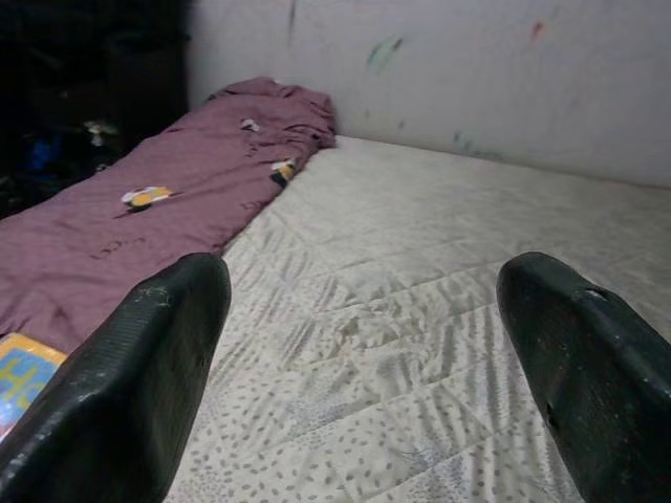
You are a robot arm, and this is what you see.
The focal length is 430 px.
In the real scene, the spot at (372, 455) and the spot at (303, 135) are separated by 0.945 m, point to point.
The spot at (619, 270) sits 0.846 m from the camera.
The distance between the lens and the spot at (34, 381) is 0.488 m.
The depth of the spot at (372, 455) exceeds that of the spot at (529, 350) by 0.387 m.
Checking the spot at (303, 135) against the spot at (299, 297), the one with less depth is the spot at (299, 297).
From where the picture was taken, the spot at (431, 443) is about 0.493 m away.
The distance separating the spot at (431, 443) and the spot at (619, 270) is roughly 0.604 m.
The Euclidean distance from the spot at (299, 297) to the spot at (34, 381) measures 0.362 m.
